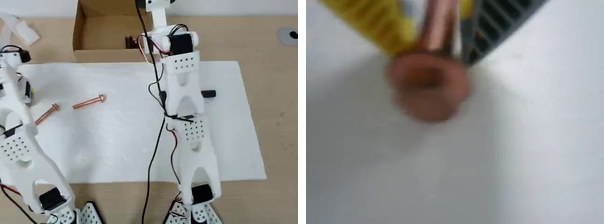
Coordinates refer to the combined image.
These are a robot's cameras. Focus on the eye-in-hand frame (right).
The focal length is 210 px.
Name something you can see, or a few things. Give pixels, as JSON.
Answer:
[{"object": "held bolt", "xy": [428, 86]}]

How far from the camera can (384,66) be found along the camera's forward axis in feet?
0.314
